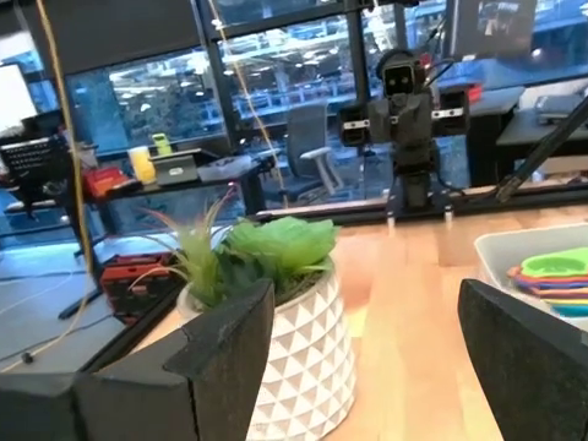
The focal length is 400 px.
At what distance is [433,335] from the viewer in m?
0.413

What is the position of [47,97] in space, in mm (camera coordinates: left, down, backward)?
(2111, -1057, -3585)

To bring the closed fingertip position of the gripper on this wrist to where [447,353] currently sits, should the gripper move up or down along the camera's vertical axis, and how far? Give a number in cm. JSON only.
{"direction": "down", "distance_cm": 11.2}

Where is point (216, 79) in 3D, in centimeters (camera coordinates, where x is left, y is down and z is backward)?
(67.7, -124.6, -357.2)

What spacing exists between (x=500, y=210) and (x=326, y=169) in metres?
2.547

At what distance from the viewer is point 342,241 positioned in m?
0.723

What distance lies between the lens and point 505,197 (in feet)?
2.282

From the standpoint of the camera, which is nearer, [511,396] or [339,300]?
[511,396]

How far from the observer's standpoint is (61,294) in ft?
10.468

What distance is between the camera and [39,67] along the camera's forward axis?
352.7cm

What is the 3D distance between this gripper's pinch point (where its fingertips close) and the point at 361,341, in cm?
34.5

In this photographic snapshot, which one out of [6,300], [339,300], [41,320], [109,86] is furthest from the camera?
[109,86]

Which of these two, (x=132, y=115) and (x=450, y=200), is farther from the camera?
(x=132, y=115)

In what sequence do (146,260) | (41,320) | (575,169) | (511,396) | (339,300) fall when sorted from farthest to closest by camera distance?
(41,320), (146,260), (575,169), (339,300), (511,396)

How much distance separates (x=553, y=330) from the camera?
0.070m

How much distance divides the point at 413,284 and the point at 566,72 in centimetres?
360.9

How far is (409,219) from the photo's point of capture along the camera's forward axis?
74.1 cm

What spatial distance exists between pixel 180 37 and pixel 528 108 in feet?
9.915

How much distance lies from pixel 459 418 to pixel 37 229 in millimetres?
4537

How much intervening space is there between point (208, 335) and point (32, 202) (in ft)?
9.421

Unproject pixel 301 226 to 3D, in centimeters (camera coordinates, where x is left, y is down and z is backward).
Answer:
(-0.7, 0.5, -33.0)

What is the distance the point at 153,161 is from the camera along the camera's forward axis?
7.547 ft

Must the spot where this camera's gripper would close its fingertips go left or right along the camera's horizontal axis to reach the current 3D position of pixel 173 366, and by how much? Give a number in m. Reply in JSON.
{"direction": "left", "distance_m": 0.038}

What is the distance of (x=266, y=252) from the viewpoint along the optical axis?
0.289 meters

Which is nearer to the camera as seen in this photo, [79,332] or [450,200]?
[450,200]

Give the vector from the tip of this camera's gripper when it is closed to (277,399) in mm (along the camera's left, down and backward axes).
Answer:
(31, 112, -184)

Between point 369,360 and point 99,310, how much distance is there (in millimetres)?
2792
